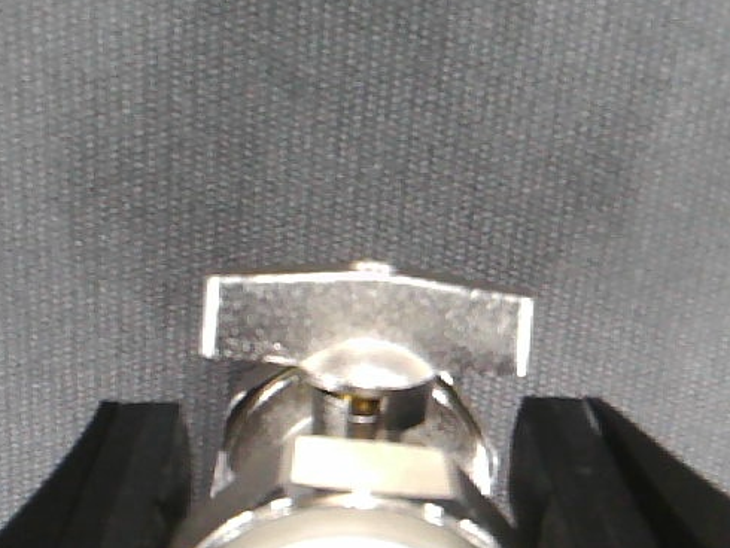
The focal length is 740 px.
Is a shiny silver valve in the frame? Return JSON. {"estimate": true}
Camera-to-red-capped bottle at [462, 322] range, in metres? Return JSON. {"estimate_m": null}
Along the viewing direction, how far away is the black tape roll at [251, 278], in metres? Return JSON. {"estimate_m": null}
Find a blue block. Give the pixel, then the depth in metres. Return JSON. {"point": null, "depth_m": null}
